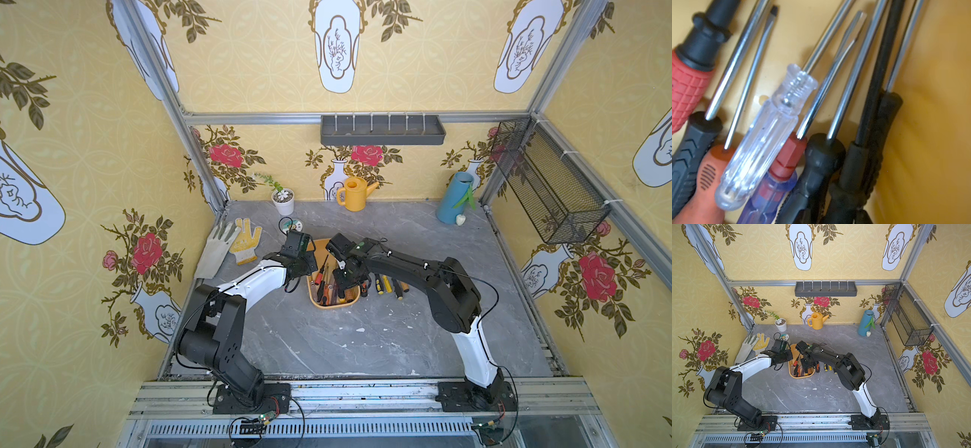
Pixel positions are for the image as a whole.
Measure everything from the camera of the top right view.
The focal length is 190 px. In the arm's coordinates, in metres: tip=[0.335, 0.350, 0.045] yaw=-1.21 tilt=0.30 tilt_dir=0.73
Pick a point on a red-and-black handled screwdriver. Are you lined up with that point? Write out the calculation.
Red-and-black handled screwdriver: pixel (676, 95)
Spot straight below the gripper: (826, 219)
Offset right in the picture ≈ -0.073 m
Offset up in the picture ≈ 0.058 m
Picture right, in the arm's axes = (cos(yaw), sin(yaw)) = (cos(-1.21), sin(-1.21)) = (0.353, -0.936)
Picture up, in the arm's axes = (-sin(yaw), cos(yaw)) = (0.936, 0.353)
Move = offset right × picture right + offset up × picture up = -0.073 × (0.353, -0.936) + 0.058 × (0.936, 0.353) = (0.029, 0.089) m
Goal = tip + move = (0.335, 0.350) + (0.029, 0.089) = (0.364, 0.439) m
Length of the move = √(0.029² + 0.089²) = 0.094 m
Lined up (within 0.02 m)? 0.094 ≥ 0.02, so no
